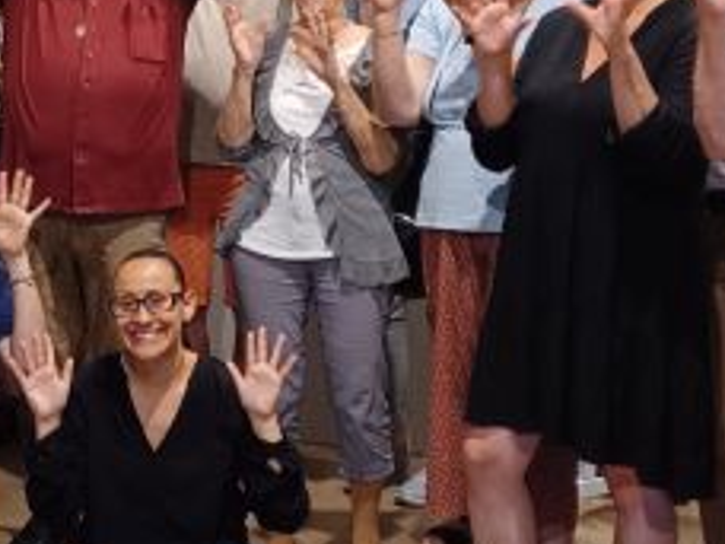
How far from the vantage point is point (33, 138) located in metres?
3.97

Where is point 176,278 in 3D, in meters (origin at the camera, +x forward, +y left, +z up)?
(3.29, 0.33, -0.01)

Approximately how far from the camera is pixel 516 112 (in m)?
3.24

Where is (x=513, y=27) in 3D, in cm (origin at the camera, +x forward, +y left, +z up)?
(316, -25, 41)

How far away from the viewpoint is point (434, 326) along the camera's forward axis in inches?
156

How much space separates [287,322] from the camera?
399 centimetres

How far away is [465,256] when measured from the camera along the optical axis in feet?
12.7

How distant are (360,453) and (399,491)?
82 centimetres

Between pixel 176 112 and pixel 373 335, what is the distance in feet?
2.15

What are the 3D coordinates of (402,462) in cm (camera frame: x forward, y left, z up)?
(490, -10, -50)

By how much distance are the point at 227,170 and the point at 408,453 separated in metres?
0.96

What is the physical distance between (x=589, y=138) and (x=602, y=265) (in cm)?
21

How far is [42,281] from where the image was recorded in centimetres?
402

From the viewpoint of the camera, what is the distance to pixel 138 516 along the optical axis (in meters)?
3.31

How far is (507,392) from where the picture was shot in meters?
3.26

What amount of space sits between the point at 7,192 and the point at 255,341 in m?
0.96

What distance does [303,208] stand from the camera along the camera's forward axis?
12.9 feet

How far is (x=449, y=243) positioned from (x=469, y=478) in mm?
686

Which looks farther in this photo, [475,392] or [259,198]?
[259,198]
